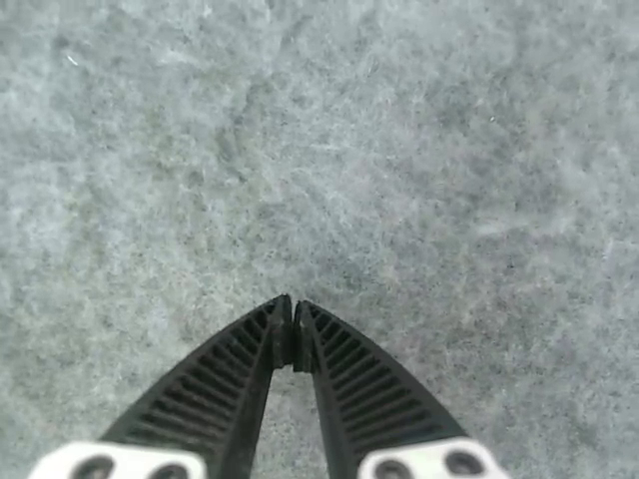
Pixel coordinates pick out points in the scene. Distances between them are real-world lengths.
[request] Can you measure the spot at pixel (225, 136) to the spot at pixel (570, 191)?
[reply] About 12.4 cm apart.
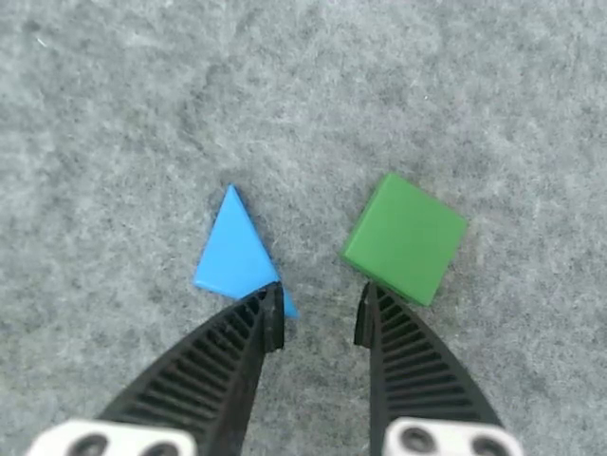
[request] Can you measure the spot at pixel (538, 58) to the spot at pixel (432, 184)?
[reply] About 8.1 cm apart.
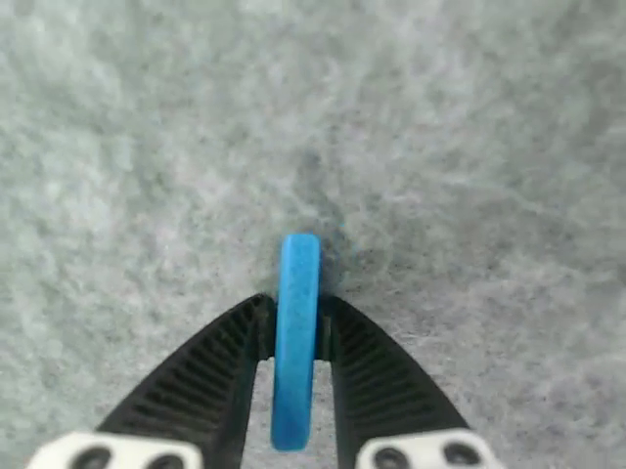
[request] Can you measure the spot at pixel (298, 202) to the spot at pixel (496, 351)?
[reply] About 7.2 cm apart.
